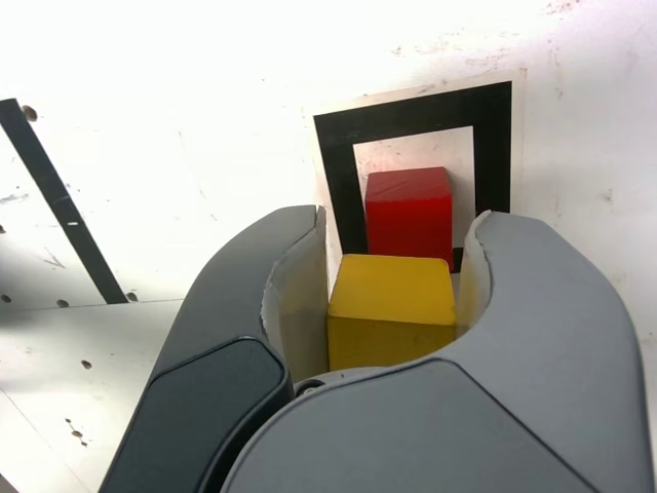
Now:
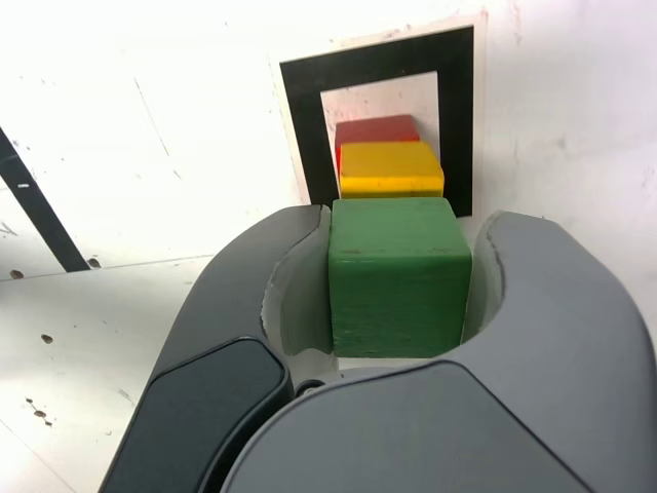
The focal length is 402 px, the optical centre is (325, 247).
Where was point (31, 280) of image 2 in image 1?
[75, 310]
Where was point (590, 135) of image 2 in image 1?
[641, 190]
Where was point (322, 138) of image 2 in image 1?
[354, 188]
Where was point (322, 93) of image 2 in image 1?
[355, 145]
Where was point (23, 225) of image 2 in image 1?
[70, 259]
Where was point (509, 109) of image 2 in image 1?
[550, 163]
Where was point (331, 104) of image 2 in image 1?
[363, 155]
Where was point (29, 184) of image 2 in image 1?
[78, 222]
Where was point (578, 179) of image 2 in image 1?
[627, 235]
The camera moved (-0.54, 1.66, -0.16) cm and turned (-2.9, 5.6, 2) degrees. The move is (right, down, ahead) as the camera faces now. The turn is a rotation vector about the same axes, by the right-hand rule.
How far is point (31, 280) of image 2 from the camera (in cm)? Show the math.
Same point in image 1: (75, 310)
Lens distortion: small
Corrected for the turn = (75, 310) rotated by (2.9, -5.6, -2) degrees = (21, 303)
Disparity in y = 303 - 280 = 23 px
Pixels from centre = 303 - 247 = 56 px
Depth = (focal length * move down - pixels from centre * move ahead) / disparity = (402 * 1.66 - 56 * (-0.16)) / 23 = (667.32 - (-8.96)) / 23 = 676.28 / 23 = 29.4 cm
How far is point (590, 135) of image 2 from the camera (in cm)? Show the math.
Same point in image 1: (641, 190)
Lens distortion: small
Corrected for the turn = (641, 190) rotated by (2.9, -5.6, -2) degrees = (582, 164)
Disparity in y = 164 - 135 = 29 px
Pixels from centre = 164 - 247 = -83 px
Depth = (focal length * move down - pixels from centre * move ahead) / disparity = (402 * 1.66 - (-83) * (-0.16)) / 29 = (667.32 - 13.28) / 29 = 654.04 / 29 = 22.6 cm
